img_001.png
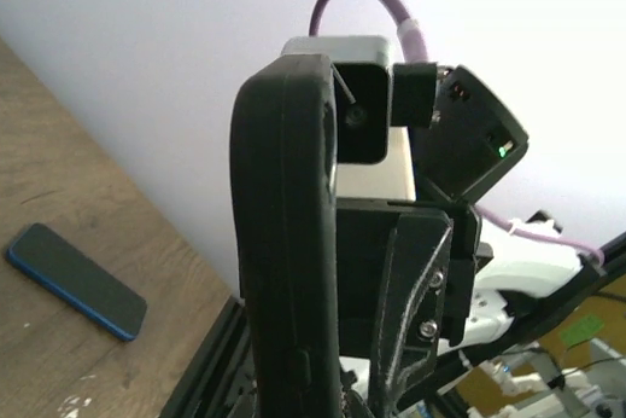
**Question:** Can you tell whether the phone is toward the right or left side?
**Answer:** left

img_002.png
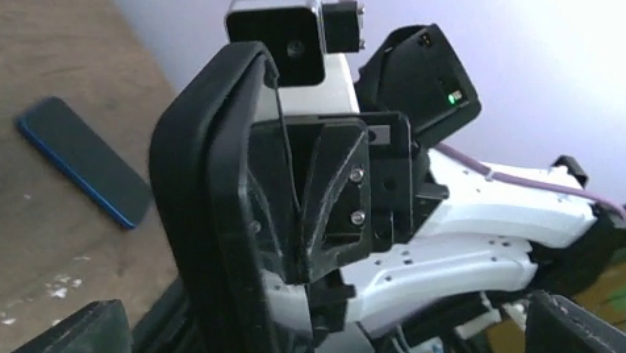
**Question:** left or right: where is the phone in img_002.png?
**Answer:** left

